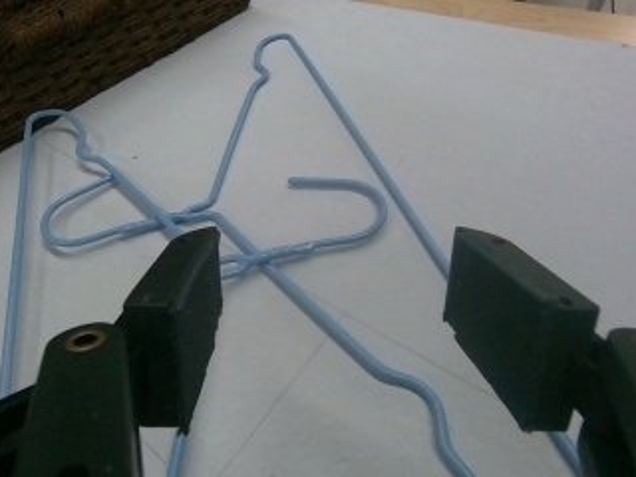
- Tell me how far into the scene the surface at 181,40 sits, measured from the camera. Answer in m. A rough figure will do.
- 0.39 m
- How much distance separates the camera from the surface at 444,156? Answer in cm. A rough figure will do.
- 26 cm
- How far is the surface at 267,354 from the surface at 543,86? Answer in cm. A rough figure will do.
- 26 cm
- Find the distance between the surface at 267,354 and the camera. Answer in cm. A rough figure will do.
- 19 cm
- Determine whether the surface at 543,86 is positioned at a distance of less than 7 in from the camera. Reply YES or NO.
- NO
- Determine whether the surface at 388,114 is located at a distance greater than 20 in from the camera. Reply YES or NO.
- NO
